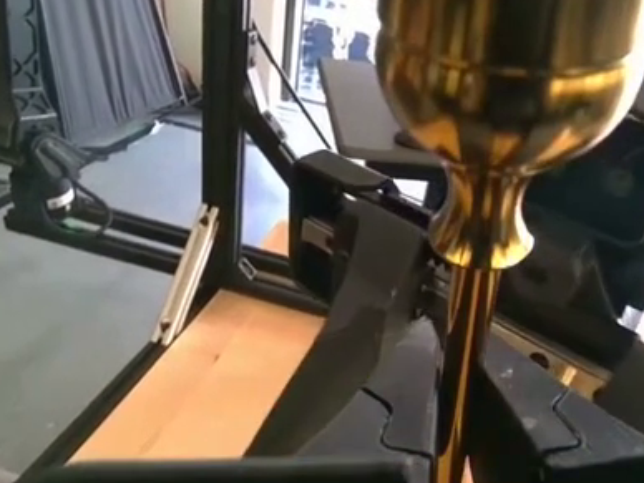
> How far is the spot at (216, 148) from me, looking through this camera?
0.568 metres.
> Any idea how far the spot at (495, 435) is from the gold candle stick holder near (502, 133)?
0.041 metres.
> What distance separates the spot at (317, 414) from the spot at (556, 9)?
0.093 metres.
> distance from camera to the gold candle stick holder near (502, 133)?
0.066 metres.
